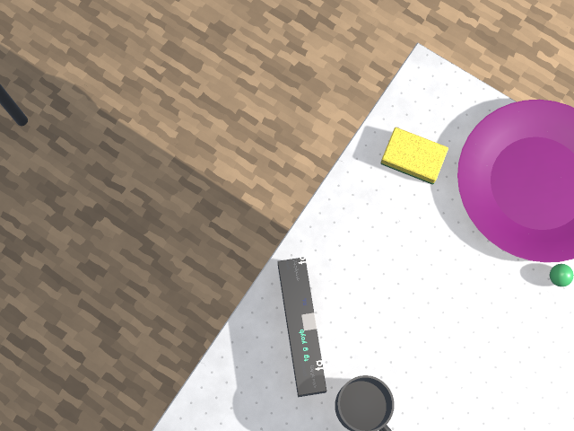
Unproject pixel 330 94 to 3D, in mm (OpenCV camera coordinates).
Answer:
(106, -294, 2137)

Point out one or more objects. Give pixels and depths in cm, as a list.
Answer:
- sponge (414,155): 137.1 cm
- ball (561,275): 131.6 cm

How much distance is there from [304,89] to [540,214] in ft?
2.96

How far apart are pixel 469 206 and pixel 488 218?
0.04 m

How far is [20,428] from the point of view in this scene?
6.363ft

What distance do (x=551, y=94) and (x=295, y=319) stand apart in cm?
115.0

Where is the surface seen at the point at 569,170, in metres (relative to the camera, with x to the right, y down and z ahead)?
(0.449, -0.072, 1.389)

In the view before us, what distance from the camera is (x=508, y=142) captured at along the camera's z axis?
139.9 cm

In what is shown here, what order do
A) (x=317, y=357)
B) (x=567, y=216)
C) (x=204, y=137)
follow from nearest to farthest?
1. (x=317, y=357)
2. (x=567, y=216)
3. (x=204, y=137)

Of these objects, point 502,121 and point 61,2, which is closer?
point 502,121

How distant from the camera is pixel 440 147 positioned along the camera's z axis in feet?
4.51

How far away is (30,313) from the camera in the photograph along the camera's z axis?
200.3 centimetres

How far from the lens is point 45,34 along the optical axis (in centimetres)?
217.8

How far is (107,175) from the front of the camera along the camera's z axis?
208.6 centimetres

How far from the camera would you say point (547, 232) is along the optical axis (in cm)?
136.3

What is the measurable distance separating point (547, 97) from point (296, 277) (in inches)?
43.54

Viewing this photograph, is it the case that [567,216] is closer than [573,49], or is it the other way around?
[567,216]

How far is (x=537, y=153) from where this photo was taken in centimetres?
139.6
